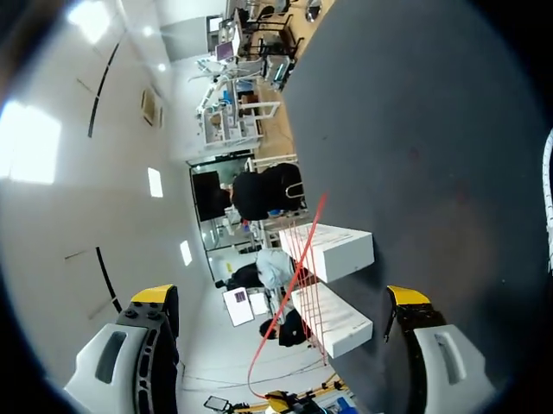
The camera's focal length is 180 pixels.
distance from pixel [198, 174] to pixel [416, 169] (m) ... 2.3
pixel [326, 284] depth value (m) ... 0.5
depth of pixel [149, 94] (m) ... 2.6
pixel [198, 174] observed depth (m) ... 2.1
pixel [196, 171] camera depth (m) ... 5.7
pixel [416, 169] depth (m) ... 0.2
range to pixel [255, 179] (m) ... 1.5
